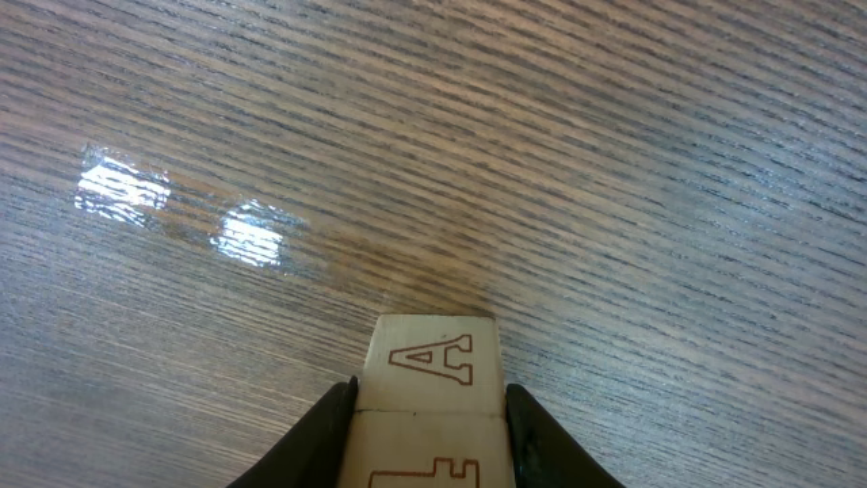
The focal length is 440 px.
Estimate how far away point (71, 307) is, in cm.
11.8
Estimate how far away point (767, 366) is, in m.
0.109
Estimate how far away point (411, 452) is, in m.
0.076
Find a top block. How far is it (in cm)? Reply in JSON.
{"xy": [431, 373], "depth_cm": 9.1}
